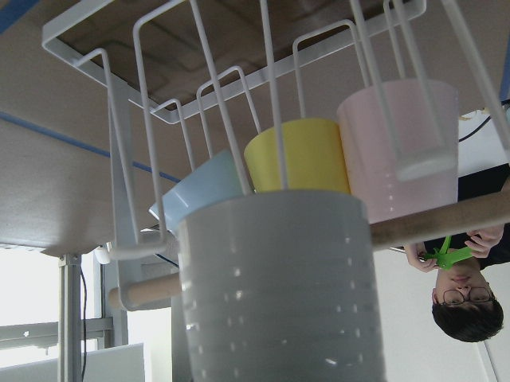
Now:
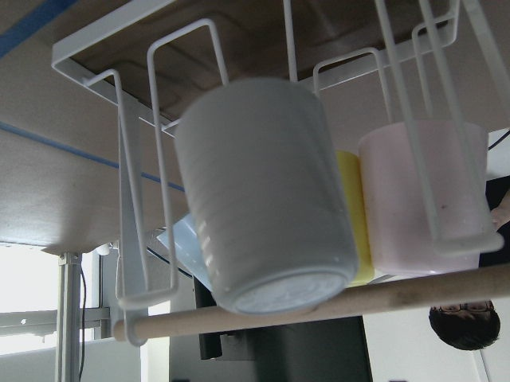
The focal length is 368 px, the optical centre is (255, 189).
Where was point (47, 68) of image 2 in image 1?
[38, 49]
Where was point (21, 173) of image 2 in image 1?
[17, 165]
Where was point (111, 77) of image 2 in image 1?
[100, 57]
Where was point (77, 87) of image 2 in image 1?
[67, 67]
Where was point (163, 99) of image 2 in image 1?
[151, 82]
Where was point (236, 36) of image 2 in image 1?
[217, 12]
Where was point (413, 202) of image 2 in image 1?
[388, 156]
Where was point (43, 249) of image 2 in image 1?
[43, 251]
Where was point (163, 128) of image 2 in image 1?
[152, 111]
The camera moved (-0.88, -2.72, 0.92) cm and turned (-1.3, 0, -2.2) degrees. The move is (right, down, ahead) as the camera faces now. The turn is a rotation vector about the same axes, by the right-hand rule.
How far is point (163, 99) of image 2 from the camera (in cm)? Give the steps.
Same point in image 1: (151, 82)
Lens distortion: small
Without the rotation = (151, 82) rotated by (1.3, 0, 2.2) degrees = (155, 69)
Parallax in y = 69 - 99 = -30 px
Pixels from centre = 69 - 189 = -120 px
Depth = (focal length * move down - pixels from centre * move ahead) / parallax = (368 * (-2.72) - (-120) * 0.92) / (-30) = (-1000.96 - (-110.4)) / (-30) = -890.56 / (-30) = 29.7 cm
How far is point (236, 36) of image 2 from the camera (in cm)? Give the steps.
Same point in image 1: (217, 12)
Lens distortion: small
Without the rotation = (217, 12) rotated by (1.3, 0, 2.2) degrees = (224, 0)
Parallax in y = 0 - 36 = -36 px
Pixels from centre = 0 - 189 = -189 px
Depth = (focal length * move down - pixels from centre * move ahead) / parallax = (368 * (-2.72) - (-189) * 0.92) / (-36) = (-1000.96 - (-173.88)) / (-36) = -827.08 / (-36) = 23.0 cm
